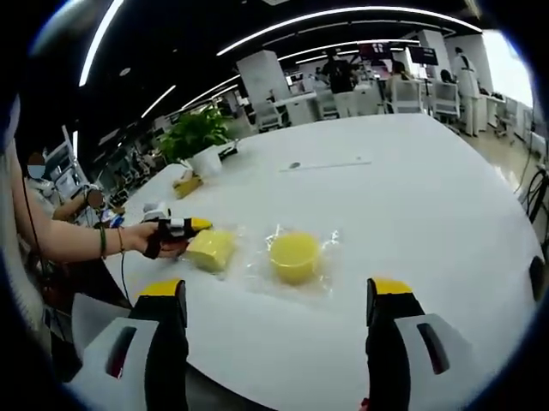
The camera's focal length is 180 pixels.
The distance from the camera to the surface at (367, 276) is 22.5 cm.
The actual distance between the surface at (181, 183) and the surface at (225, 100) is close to 528.8 cm.
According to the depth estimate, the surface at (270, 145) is 89.1 cm from the camera.
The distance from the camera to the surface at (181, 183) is 71.1 cm.
